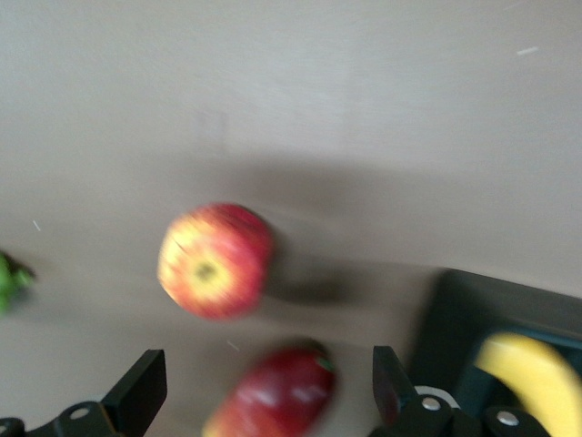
the banana seen at (544, 382) left-right relation to gripper = right
the apple seen at (216, 246) left-right relation to gripper = left
the banana seen at (544, 382) along-axis distance ahead of gripper = 7.2 centimeters
gripper-frame up/down to the banana seen at (544, 382) = down 5.4 centimeters
